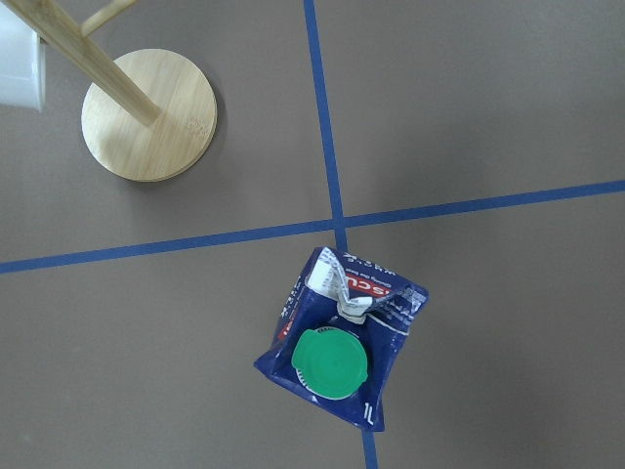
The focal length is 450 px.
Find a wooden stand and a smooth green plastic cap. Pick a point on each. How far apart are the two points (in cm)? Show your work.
Wooden stand: at (148, 106), depth ≈ 40.1 cm
Smooth green plastic cap: at (328, 359), depth ≈ 21.0 cm
Offset in the image plane ≈ 22.9 cm
Depth offset = 40.1 - 21.0 = 19.1 cm
Straight-line distance = √(offset in the image plane² + depth offset²) = √(22.9² + 19.1²) = 29.8 cm
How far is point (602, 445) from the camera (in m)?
0.38
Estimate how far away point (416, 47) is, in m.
0.43
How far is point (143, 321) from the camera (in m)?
0.41
